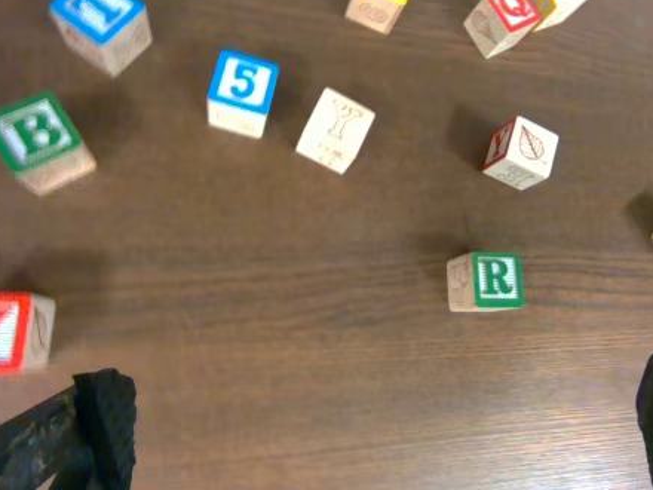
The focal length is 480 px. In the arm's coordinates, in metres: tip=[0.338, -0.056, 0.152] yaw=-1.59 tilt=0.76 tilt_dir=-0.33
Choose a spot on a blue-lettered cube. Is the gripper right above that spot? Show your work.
Blue-lettered cube: pixel (98, 14)
Where the gripper would land: (281, 368)
Error right in the image ≈ -0.099 m
Error up in the image ≈ 0.163 m
Image right, in the arm's axes = (cos(yaw), sin(yaw)) = (cos(-1.59), sin(-1.59)) = (-0.019, -1.000)
Image up, in the arm's axes = (-sin(yaw), cos(yaw)) = (1.000, -0.019)
Move = error right · image right + error up · image up = -0.099 · (-0.019, -1.000) + 0.163 · (1.000, -0.019) = (0.165, 0.096) m
New position = tip + move = (0.338, -0.056) + (0.165, 0.096) = (0.503, 0.040) m
Length of the move = √(0.165² + 0.096²) = 0.191 m
Lined up (within 0.02 m)? 0.191 ≥ 0.02, so no
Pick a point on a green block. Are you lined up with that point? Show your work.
Green block: pixel (30, 128)
Where the gripper would land: (281, 368)
Error right in the image ≈ -0.117 m
Error up in the image ≈ 0.102 m
Image right, in the arm's axes = (cos(yaw), sin(yaw)) = (cos(-1.59), sin(-1.59)) = (-0.019, -1.000)
Image up, in the arm's axes = (-sin(yaw), cos(yaw)) = (1.000, -0.019)
Move = error right · image right + error up · image up = -0.117 · (-0.019, -1.000) + 0.102 · (1.000, -0.019) = (0.104, 0.115) m
New position = tip + move = (0.338, -0.056) + (0.104, 0.115) = (0.442, 0.059) m
Length of the move = √(0.104² + 0.115²) = 0.155 m
Lined up (within 0.02 m)? 0.155 ≥ 0.02, so no
